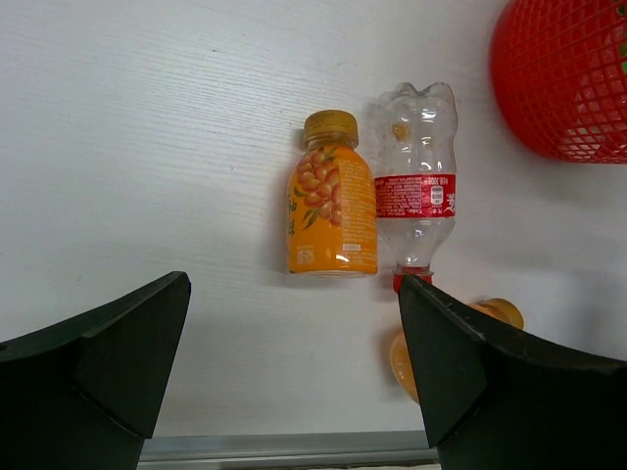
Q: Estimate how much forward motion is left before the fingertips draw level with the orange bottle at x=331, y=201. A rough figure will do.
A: 91 mm
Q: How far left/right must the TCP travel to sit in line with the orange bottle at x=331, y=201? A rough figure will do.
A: right: 21 mm
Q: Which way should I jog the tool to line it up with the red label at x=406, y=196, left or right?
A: right
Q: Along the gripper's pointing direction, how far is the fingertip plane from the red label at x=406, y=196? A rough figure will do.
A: 113 mm
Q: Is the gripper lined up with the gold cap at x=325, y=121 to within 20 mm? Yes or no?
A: no
